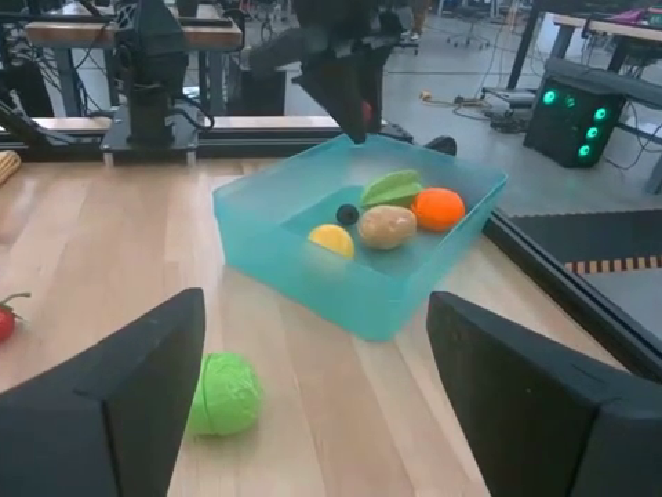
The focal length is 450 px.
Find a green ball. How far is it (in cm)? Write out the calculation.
Pixel: (226, 405)
Edge pixels: (219, 435), (238, 354)
Size in pixels = √((238 − 219)² + (435 − 354)²) = 83 px
Actual size ≈ 4.6 cm
Distance from the camera = focal length × actual size ÷ size in pixels = 450 × 4.6 ÷ 83 = 24.9 cm
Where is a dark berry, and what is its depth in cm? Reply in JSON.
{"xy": [346, 214], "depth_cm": 46.8}
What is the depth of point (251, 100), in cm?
236.4
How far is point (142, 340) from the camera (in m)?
0.077
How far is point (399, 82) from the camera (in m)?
4.384
